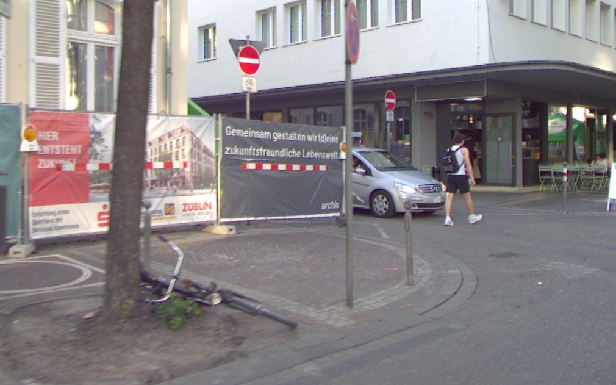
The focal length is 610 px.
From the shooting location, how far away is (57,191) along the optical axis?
26.9ft

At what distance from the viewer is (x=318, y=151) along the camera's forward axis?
12.3 metres

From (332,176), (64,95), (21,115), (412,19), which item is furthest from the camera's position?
(412,19)

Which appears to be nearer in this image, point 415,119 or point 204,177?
point 204,177

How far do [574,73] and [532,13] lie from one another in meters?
2.65

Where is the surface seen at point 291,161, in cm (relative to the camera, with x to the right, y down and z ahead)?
(-33, -58, 1169)

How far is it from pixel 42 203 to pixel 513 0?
18001mm

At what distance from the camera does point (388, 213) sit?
14.2 metres

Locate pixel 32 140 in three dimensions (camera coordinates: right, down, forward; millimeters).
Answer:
(-3743, -664, 7763)

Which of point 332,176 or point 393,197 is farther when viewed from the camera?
point 393,197

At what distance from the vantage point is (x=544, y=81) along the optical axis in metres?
21.9

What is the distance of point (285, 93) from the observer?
24.4 m

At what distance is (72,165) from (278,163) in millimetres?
4252

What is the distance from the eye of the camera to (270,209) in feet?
37.4

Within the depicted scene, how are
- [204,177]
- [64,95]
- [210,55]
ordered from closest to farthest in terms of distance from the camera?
[64,95]
[204,177]
[210,55]

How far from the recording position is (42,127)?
26.2 ft

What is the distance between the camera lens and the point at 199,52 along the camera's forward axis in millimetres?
28100

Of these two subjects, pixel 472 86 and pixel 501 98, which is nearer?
pixel 472 86

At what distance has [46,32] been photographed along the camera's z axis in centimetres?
849

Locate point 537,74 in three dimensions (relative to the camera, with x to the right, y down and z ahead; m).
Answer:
(6.85, -3.50, 19.76)

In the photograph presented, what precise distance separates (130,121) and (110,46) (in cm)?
566

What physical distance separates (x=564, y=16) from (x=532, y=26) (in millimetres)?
3178

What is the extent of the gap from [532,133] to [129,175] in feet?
74.1
